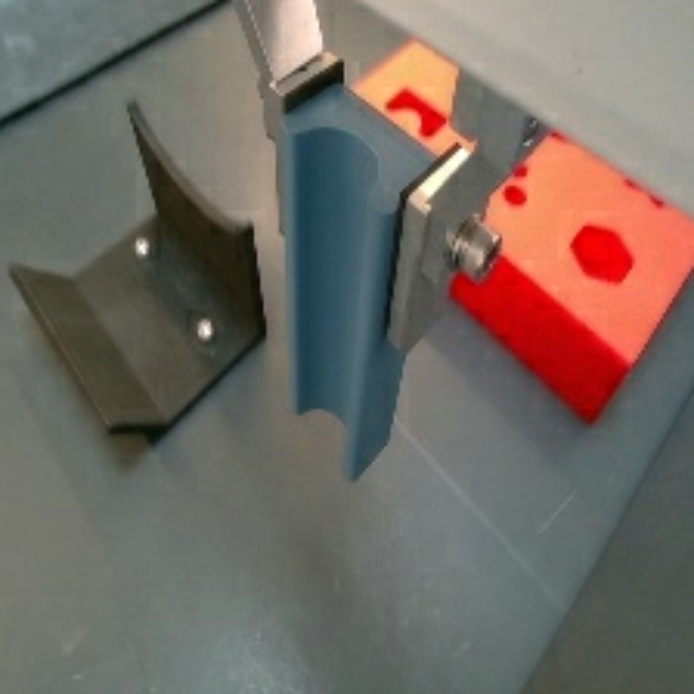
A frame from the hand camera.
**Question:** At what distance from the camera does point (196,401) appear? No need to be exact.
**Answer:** 291 millimetres

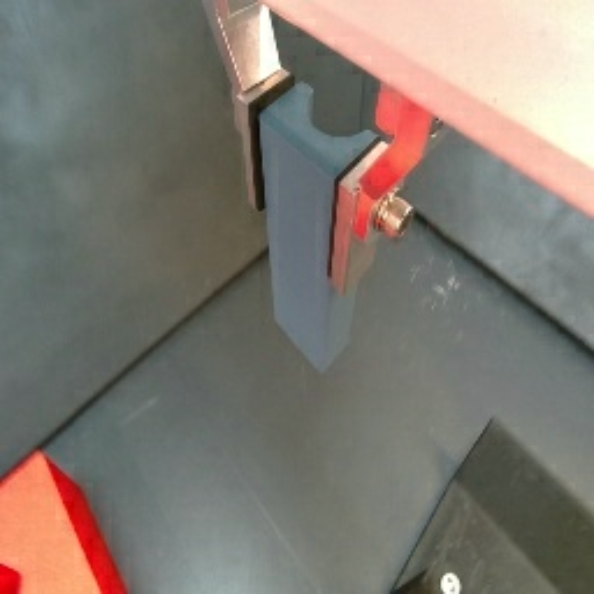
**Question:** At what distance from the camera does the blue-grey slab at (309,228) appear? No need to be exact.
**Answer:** 135 millimetres

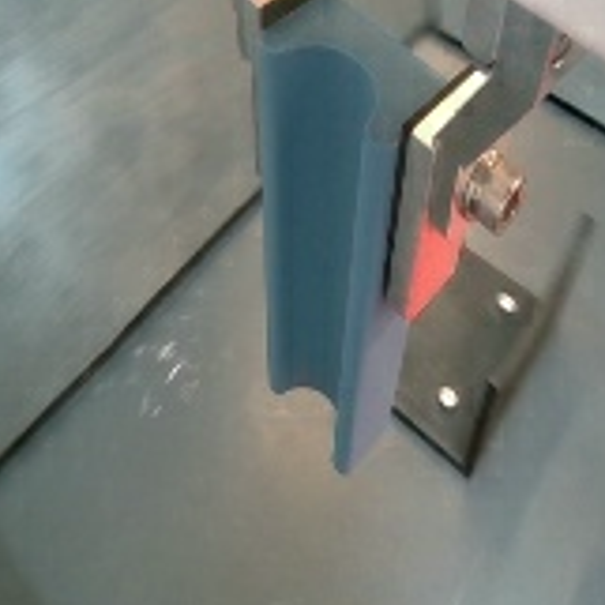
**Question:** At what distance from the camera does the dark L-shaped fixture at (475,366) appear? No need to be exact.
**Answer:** 383 millimetres

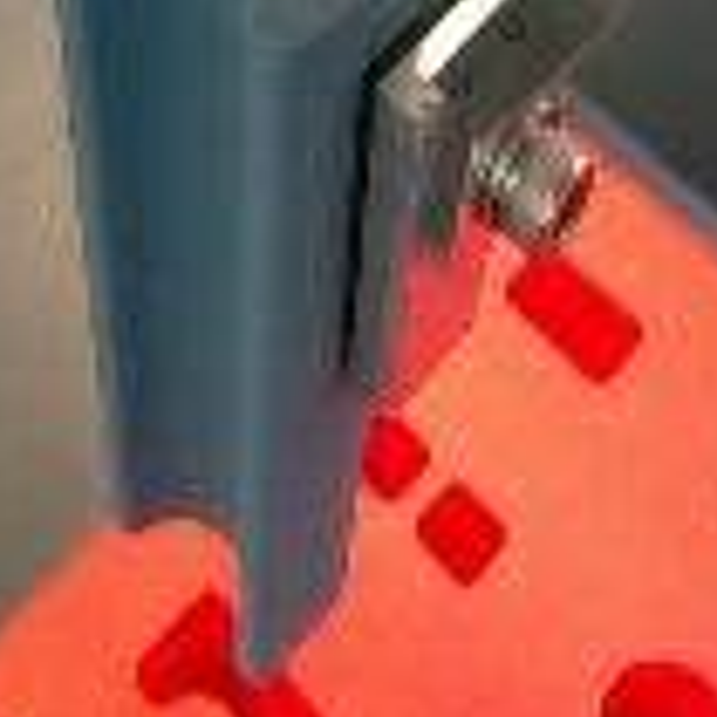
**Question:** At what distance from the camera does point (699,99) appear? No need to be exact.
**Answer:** 412 millimetres

